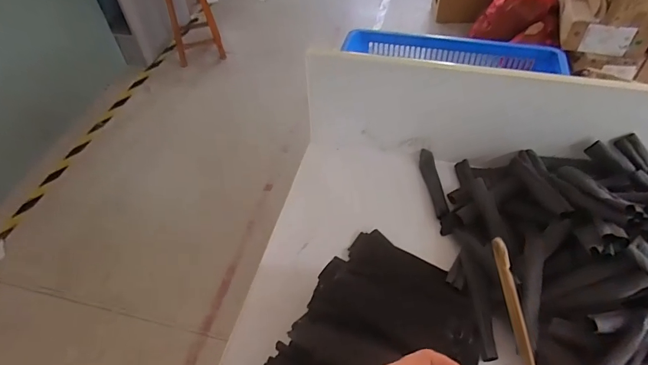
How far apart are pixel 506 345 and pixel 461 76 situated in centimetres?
55.2

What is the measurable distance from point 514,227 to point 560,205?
95 mm

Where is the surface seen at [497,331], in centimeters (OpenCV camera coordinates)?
(28.9, 24.8, 67.7)

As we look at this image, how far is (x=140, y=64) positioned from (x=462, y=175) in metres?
2.335

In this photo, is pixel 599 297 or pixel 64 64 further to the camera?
pixel 64 64

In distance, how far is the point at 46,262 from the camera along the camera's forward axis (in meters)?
1.782

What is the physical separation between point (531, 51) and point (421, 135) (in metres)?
0.478

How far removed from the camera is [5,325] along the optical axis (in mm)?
1620

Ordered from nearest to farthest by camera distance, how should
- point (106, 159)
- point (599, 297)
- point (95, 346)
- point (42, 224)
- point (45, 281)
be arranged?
1. point (599, 297)
2. point (95, 346)
3. point (45, 281)
4. point (42, 224)
5. point (106, 159)

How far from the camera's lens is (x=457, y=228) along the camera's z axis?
80.3 centimetres

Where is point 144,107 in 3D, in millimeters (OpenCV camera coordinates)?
(-1095, -459, 2474)

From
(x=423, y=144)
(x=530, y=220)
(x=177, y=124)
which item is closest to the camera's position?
(x=530, y=220)

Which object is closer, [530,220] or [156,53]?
[530,220]

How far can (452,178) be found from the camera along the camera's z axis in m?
0.917

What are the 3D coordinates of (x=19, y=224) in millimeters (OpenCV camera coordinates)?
(-1449, 201, 1930)

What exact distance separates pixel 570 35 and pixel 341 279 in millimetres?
2122

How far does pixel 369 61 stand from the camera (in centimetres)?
90.3

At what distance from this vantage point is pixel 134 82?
245.4 centimetres

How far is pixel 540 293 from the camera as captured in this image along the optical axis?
0.661m

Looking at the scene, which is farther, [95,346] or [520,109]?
[95,346]

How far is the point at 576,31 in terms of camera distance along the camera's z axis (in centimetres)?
207.2

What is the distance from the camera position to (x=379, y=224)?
0.829m

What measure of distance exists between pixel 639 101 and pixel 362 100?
0.534m
